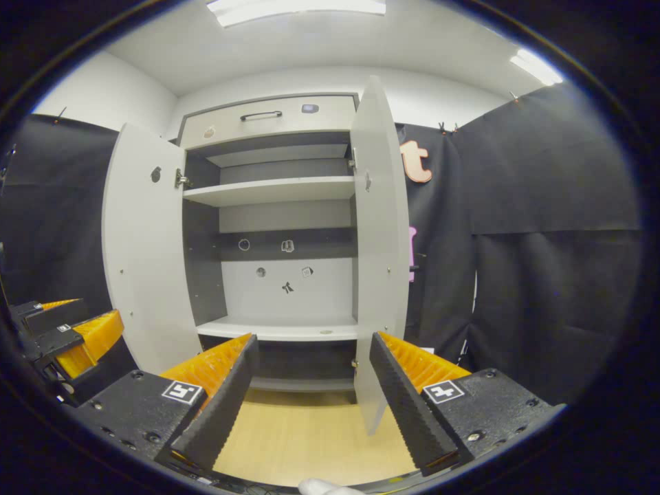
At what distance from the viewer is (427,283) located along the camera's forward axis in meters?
1.08

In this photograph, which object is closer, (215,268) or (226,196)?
(226,196)

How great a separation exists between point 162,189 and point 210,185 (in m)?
0.28

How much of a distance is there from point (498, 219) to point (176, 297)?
4.440 feet

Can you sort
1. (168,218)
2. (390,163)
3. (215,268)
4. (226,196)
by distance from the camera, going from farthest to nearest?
(215,268), (226,196), (168,218), (390,163)

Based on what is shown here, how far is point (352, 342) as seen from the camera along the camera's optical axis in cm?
76.7

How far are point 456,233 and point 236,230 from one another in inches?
42.68

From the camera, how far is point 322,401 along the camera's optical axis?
24.85 inches

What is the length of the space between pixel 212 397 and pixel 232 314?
2.906ft

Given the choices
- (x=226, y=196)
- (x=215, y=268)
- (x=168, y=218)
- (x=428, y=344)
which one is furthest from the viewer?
(x=428, y=344)

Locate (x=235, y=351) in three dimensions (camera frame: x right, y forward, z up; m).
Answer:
(-0.057, 0.112, -0.073)

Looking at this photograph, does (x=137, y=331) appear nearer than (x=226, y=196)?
Yes

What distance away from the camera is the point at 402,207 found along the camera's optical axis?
0.850 ft

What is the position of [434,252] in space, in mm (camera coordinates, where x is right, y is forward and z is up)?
(550, 1070, -28)

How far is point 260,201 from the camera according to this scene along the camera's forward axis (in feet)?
2.35

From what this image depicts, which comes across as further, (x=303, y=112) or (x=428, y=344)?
(x=428, y=344)

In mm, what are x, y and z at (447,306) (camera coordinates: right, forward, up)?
(672, 1076, -367)

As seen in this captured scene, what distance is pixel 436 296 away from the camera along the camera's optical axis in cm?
107.8

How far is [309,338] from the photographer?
0.56 m

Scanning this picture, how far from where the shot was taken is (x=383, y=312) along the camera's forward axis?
321mm

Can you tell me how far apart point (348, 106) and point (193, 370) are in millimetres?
678

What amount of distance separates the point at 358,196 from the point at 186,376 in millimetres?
477

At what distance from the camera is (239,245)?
2.688 feet
